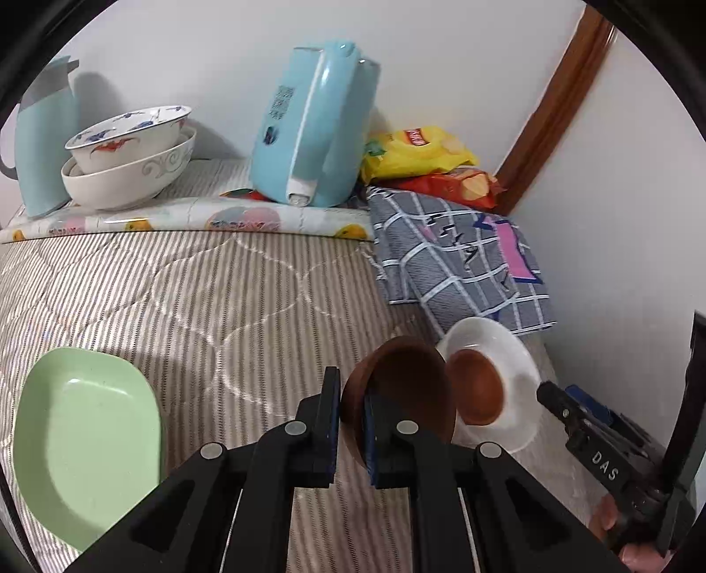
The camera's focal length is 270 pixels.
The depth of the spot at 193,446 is 14.8 cm.
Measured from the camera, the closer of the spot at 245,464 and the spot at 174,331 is the spot at 245,464.
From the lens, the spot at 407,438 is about 7.1 cm away.
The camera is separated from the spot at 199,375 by 17.8 cm.
